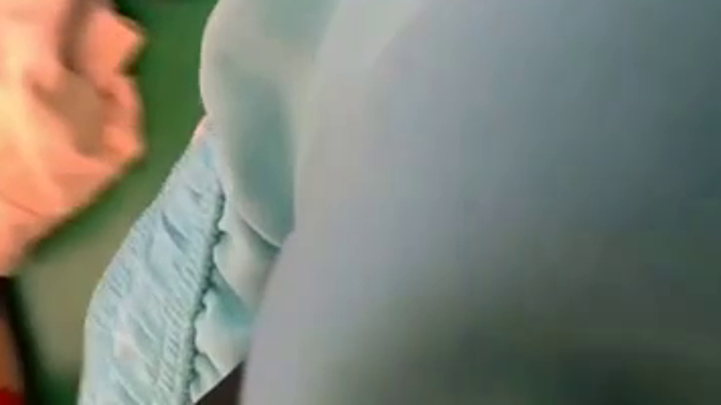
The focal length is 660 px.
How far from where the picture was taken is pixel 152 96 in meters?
0.400

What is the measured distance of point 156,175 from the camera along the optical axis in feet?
1.329

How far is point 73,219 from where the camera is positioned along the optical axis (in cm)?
49.9

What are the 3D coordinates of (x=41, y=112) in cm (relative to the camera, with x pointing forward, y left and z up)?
(37.5, 19.1, 5.4)

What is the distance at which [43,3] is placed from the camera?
38.2 centimetres

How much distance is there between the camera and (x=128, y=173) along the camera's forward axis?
43.2cm

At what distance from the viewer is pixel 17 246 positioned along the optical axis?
0.495 m

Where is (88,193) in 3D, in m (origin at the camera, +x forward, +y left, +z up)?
(0.441, 0.190, 0.006)

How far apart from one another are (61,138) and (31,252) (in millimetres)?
233

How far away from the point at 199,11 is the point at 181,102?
54 millimetres

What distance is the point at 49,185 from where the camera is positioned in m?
0.422

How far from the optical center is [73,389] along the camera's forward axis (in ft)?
1.698

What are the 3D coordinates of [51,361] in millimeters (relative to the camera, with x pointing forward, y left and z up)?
(551, 269, -138)

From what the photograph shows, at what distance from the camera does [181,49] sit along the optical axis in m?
0.373
